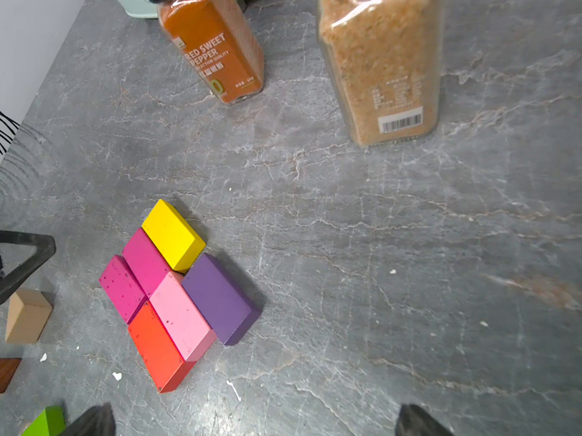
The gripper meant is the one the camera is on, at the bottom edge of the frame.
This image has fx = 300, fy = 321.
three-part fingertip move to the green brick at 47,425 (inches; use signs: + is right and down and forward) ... -7.1, 6.0, 4.0
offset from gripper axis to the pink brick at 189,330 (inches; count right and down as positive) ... -1.9, 2.1
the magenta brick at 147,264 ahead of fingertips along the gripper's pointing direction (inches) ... 6.1
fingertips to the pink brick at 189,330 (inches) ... 4.9
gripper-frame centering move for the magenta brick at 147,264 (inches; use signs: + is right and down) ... -3.6, 1.3
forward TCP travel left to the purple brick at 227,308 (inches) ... 3.9
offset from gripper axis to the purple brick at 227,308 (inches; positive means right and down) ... -0.8, 1.3
